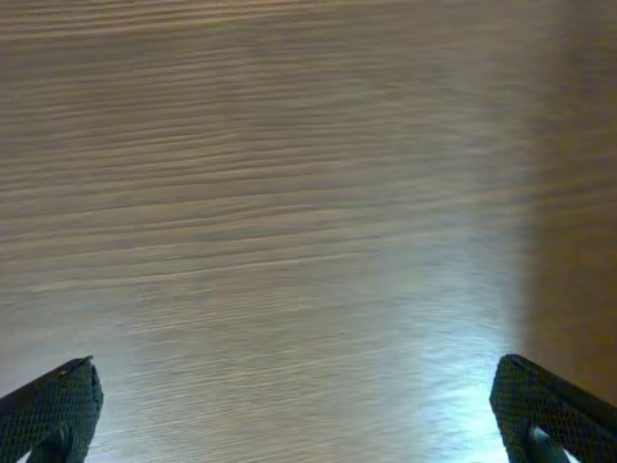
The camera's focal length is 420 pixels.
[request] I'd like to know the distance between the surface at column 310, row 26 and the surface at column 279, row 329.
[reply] 13.5 cm.
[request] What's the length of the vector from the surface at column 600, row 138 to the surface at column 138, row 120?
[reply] 21.0 cm.
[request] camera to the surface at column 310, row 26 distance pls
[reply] 17.0 cm.
